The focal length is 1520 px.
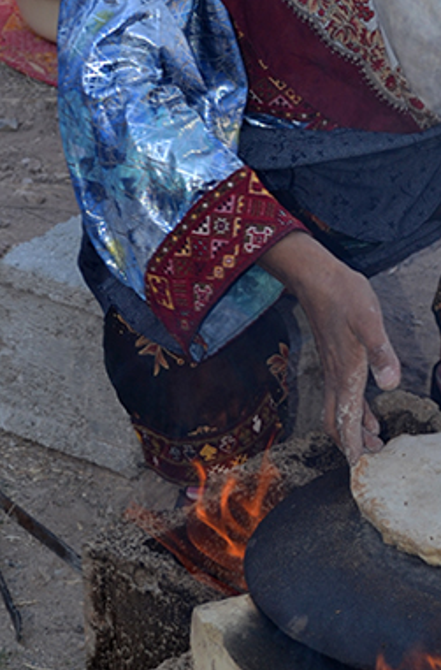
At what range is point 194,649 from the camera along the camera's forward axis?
195cm

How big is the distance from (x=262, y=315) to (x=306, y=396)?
21.1 inches

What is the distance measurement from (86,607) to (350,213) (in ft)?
2.43

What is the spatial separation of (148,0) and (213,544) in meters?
0.75

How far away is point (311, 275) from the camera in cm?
191

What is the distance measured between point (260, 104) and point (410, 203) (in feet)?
1.07

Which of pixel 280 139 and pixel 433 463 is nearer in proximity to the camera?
pixel 433 463

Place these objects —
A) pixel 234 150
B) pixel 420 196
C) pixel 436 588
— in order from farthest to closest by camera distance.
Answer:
pixel 420 196 → pixel 234 150 → pixel 436 588

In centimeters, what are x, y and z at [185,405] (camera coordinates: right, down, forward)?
(-5, 10, 228)

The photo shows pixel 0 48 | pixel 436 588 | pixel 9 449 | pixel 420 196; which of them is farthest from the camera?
pixel 0 48

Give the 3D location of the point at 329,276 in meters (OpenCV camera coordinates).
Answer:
(0.14, -0.07, 1.90)

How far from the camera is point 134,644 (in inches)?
86.3

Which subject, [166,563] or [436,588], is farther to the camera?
[166,563]

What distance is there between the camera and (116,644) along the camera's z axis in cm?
222

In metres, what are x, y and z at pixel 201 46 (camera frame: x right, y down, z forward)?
(-0.03, -0.42, 2.18)

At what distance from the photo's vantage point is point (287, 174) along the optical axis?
7.85 ft

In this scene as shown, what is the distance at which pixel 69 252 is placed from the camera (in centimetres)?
291

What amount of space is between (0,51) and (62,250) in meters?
2.02

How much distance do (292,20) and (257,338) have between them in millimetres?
482

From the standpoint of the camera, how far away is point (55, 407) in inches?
117

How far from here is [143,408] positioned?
234 cm

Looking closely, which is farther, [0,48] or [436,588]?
[0,48]

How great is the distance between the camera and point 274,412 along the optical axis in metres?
2.38
